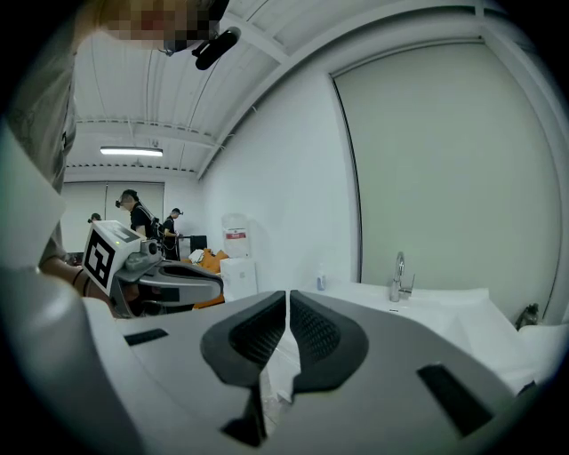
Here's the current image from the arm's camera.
[INFO] camera range to point (167,278) (feet): 0.4
[INFO] point (236,135) range from camera (feet): 5.9
[INFO] point (260,178) z distance from camera (feet): 4.4
